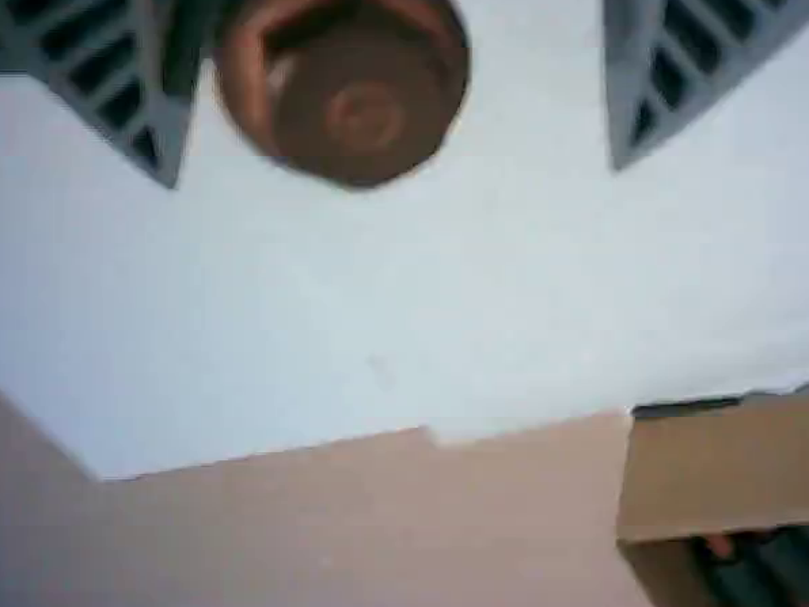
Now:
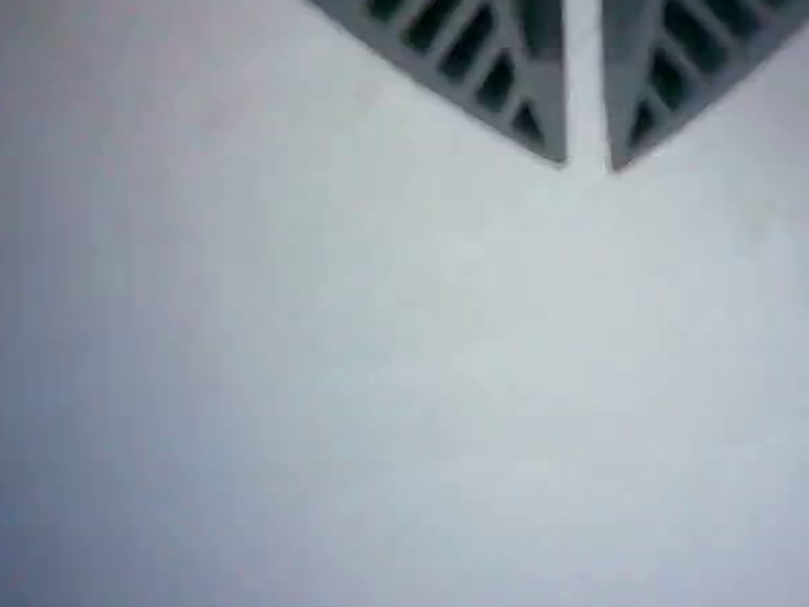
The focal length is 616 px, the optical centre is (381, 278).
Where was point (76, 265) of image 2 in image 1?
out of view
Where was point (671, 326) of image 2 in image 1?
[344, 437]
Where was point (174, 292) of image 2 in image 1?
out of view
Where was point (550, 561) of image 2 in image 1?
out of view
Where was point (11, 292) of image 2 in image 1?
out of view
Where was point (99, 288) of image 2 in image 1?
out of view
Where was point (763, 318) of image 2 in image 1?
[407, 420]
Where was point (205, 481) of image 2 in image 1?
out of view
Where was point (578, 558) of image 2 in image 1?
out of view
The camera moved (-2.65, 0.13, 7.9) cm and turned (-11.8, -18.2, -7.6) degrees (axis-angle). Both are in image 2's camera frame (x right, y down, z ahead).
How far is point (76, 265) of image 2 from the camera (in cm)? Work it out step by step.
Match in image 1: out of view, so can't triangulate
Depth by eye ~ 19.1 cm
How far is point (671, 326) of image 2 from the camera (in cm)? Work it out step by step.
Match in image 1: (344, 437)
Lens distortion: small
Without the rotation = (344, 437) rotated by (11.8, 18.2, 7.6) degrees = (529, 315)
Shift in x = 529 - 671 = -142 px
Pixels from centre = 529 - 381 = 148 px
Depth = (focal length * move right - pixels from centre * move ahead) / shift = (616 * (-2.65) - 148 * 7.9) / (-142) = (-1632.4 - 1169.2) / (-142) = -2801.6 / (-142) = 19.7 cm
